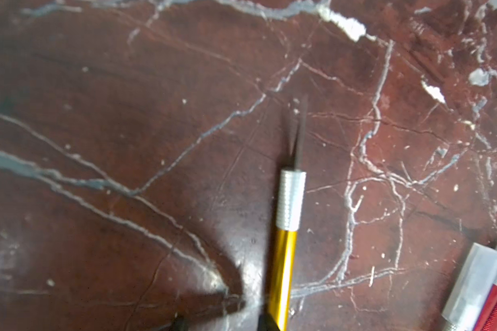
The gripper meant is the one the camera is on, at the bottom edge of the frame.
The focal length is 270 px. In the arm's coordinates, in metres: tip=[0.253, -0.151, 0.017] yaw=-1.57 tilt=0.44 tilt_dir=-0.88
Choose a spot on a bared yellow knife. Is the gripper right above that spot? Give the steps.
Bared yellow knife: at (285, 250)
Going straight down, the gripper lands at: (216, 314)
Offset right in the picture ≈ 0.027 m
Offset up in the picture ≈ 0.022 m
Picture right, in the arm's axes = (cos(yaw), sin(yaw)) = (cos(-1.57), sin(-1.57)) = (0.001, -1.000)
Picture up, in the arm's axes = (-sin(yaw), cos(yaw)) = (1.000, 0.001)
Move = offset right × picture right + offset up × picture up = 0.027 × (0.001, -1.000) + 0.022 × (1.000, 0.001) = (0.022, -0.027) m
Target = tip + move = (0.253, -0.151) + (0.022, -0.027) = (0.275, -0.178) m
Distance to move = √(0.022² + (-0.027)²) = 0.035 m
Lined up (within 0.02 m)? 0.035 ≥ 0.02, so no
